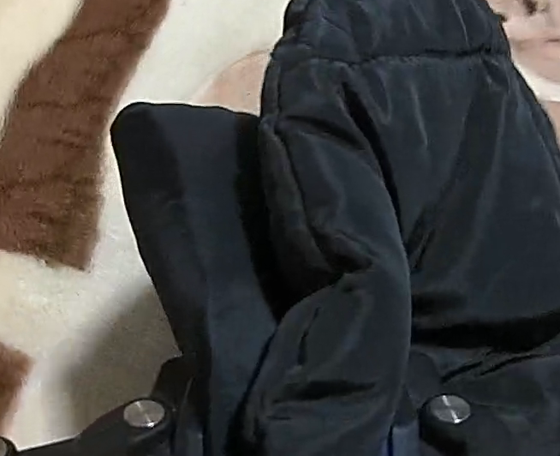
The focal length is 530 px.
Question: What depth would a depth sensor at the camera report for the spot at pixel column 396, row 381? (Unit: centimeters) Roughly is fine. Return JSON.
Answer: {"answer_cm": 9}

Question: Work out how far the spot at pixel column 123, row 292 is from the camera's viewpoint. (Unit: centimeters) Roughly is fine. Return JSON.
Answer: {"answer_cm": 23}

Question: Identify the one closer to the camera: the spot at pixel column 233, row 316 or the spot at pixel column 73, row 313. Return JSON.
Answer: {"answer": "spot at pixel column 233, row 316"}

